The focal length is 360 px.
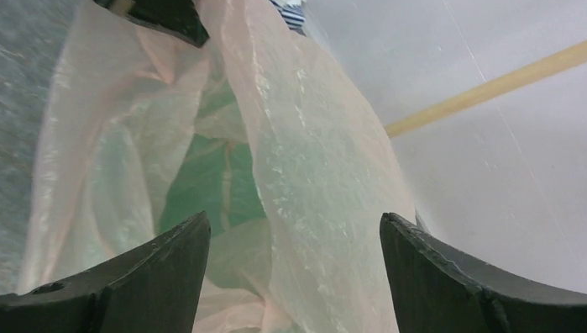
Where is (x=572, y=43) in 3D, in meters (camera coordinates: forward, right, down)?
(0.495, 0.383, -0.169)

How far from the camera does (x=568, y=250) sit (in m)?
0.638

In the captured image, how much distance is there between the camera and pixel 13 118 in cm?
40.2

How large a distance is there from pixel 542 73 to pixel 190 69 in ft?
1.139

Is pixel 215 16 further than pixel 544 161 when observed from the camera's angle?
No

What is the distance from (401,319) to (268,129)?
0.317 feet

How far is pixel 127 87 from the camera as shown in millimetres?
202

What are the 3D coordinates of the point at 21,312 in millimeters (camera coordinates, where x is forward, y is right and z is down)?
(49, -37, 20)

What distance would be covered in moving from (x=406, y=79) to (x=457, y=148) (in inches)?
6.26

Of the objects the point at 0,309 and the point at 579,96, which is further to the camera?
the point at 579,96

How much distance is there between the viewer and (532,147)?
589 millimetres

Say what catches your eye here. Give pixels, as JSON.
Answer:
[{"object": "bag", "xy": [313, 187]}]

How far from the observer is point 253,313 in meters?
0.232

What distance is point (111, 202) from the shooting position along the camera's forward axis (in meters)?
0.183

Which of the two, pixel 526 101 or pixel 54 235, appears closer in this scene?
pixel 54 235

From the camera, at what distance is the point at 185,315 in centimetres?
11.6

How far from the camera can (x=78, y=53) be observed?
182mm

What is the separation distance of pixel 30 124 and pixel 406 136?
60.6 centimetres
